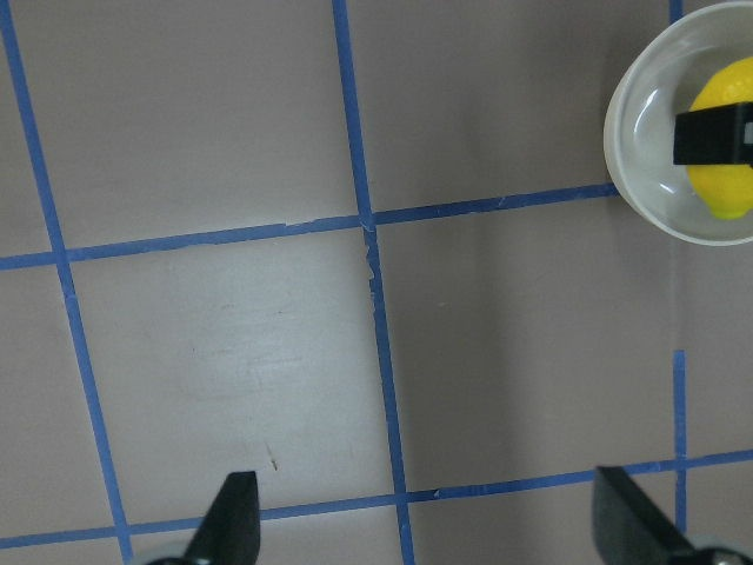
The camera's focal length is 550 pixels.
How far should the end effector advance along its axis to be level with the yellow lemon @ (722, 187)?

8.2 inches.

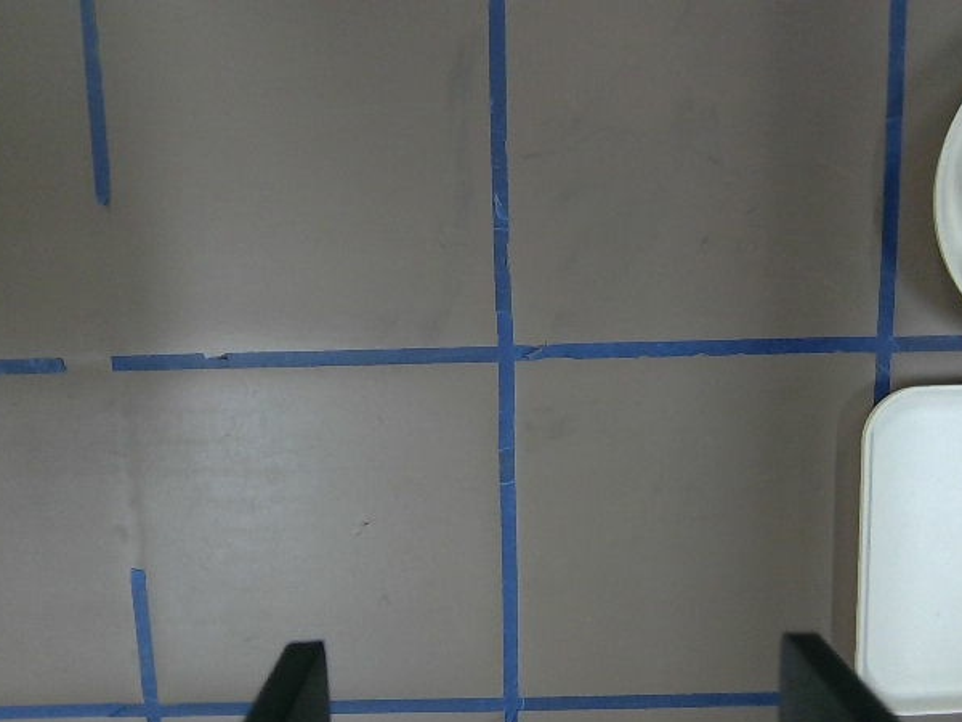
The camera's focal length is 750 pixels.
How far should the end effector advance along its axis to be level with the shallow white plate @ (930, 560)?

12.6 inches.

